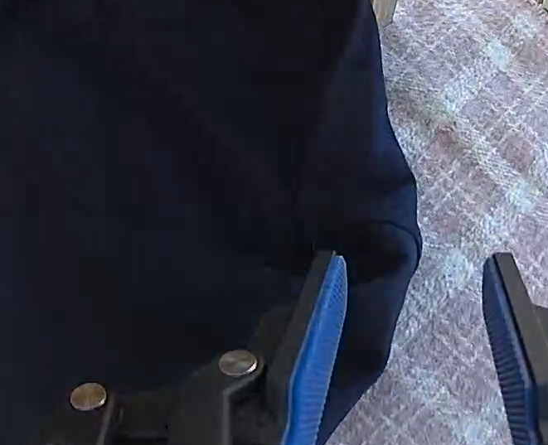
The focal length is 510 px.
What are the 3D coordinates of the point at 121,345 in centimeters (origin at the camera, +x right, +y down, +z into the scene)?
(-5.9, 4.7, 18.3)

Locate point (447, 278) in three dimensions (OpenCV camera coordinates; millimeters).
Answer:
(62, 22, 180)

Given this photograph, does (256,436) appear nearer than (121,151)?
Yes

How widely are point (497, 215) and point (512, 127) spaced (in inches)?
1.52

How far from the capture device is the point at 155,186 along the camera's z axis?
190mm

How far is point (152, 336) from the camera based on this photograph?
0.182m

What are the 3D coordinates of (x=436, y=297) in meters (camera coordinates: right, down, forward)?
(0.058, 0.029, 0.179)

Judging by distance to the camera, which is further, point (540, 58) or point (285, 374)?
point (540, 58)

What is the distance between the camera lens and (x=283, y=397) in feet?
0.253

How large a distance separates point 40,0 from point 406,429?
252 millimetres

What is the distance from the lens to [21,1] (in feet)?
0.726

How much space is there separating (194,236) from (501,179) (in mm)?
119

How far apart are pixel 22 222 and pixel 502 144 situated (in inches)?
7.97

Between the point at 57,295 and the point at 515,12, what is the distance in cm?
23.2

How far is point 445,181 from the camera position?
7.36 inches

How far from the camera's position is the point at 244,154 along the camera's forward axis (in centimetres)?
18.0

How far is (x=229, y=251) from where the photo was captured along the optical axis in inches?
7.02

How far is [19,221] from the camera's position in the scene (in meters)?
0.200

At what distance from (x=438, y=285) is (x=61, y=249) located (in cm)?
14.7

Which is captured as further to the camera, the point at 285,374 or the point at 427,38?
the point at 427,38

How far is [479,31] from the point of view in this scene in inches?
7.77
